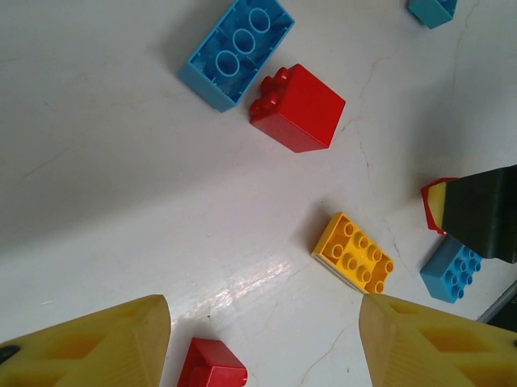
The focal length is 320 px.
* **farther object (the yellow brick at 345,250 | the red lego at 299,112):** yellow brick
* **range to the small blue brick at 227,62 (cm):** 16.2
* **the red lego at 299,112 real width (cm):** 4.9
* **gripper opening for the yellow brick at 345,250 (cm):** 3.2
